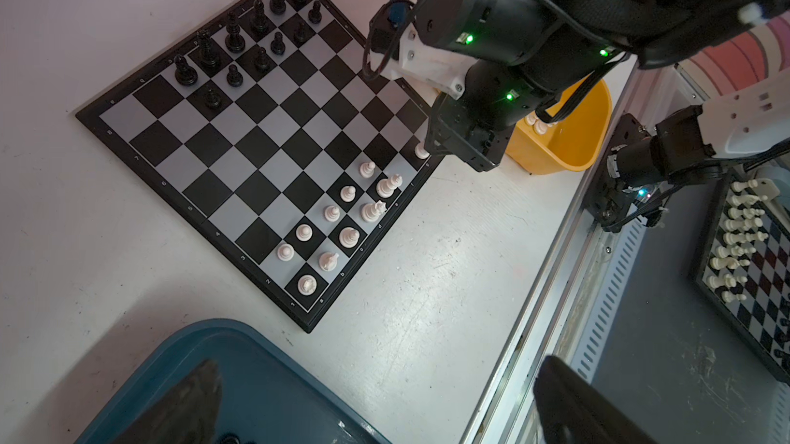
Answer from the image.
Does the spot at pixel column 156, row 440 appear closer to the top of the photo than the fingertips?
No.
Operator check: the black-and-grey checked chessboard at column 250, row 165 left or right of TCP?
To bring the tool in line with the black-and-grey checked chessboard at column 250, row 165, nudge it left.
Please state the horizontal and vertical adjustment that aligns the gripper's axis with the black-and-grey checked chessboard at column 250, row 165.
The in-plane displacement from the gripper axis to the black-and-grey checked chessboard at column 250, row 165 amounts to 123mm to the left and 35mm down.
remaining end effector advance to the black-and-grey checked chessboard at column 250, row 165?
Along where the gripper points, the separation between its tips and the black-and-grey checked chessboard at column 250, row 165 is 247mm.
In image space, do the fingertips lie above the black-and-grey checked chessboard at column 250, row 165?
No.
